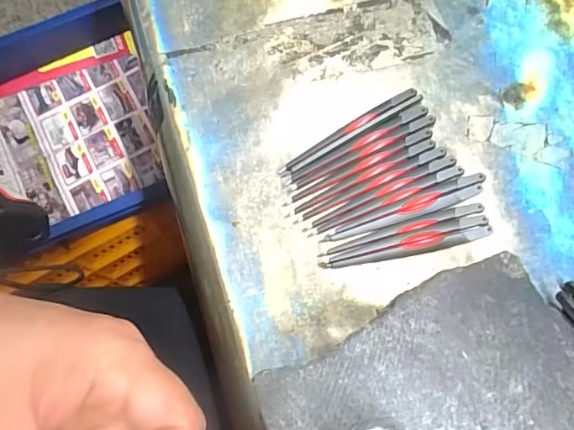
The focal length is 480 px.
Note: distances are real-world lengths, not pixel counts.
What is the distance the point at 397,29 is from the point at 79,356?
11.75 inches

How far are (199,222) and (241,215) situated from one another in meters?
0.03

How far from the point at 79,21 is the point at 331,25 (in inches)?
17.01

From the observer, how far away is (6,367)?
0.513 feet

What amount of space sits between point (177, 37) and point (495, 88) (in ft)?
0.75

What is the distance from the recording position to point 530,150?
0.32 metres

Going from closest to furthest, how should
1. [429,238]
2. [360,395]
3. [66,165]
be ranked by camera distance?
[360,395], [429,238], [66,165]

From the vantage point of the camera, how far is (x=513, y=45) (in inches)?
13.56

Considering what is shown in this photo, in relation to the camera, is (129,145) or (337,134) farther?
(129,145)

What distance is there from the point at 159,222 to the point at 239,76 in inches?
14.63

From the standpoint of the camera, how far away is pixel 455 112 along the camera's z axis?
0.33 m

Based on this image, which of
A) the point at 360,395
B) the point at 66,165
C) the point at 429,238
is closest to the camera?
the point at 360,395

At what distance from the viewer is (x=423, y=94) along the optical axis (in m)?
0.33

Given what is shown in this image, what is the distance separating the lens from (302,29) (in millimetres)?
351

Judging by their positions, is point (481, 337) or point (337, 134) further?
point (337, 134)

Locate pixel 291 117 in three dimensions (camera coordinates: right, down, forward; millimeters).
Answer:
(3, -67, 332)

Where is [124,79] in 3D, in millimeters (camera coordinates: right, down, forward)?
(-224, -187, 665)

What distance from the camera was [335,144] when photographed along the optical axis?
1.054 feet

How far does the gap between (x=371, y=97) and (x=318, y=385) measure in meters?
0.20

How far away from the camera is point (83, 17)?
0.63 metres

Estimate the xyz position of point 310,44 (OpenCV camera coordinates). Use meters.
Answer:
(0.017, -0.123, 0.347)

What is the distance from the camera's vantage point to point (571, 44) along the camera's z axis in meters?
0.34
